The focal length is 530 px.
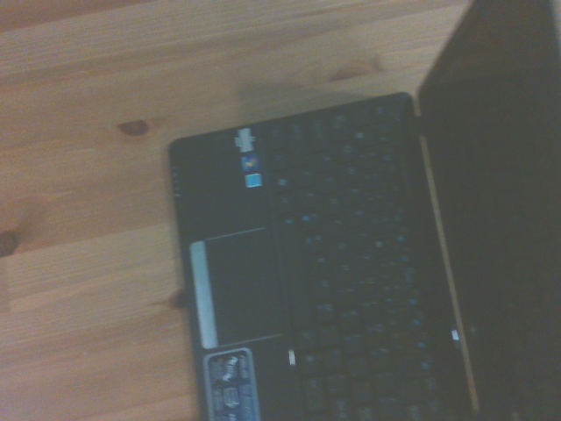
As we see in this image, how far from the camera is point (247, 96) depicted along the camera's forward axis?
45.7cm

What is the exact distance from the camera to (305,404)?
1.326 feet

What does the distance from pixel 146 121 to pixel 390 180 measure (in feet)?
0.691

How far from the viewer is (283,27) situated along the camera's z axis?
18.39 inches

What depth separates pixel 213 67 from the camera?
0.461 metres

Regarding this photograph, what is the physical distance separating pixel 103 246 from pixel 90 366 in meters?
0.095

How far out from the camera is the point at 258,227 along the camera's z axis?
429mm

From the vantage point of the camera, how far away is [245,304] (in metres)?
0.420

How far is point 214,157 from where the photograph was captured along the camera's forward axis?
44.0 cm

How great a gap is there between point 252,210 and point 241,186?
2.3cm

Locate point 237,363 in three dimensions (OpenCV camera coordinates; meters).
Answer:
(-0.031, 0.114, 0.412)

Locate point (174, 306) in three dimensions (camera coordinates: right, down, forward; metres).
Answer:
(-0.083, 0.072, 0.428)

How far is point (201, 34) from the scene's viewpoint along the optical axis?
0.466 meters

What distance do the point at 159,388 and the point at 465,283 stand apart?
248 mm

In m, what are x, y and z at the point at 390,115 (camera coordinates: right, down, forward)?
(0.093, -0.084, 0.440)

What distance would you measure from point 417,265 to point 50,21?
37.7cm

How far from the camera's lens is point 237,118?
45.3cm

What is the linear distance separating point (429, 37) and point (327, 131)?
0.415 ft
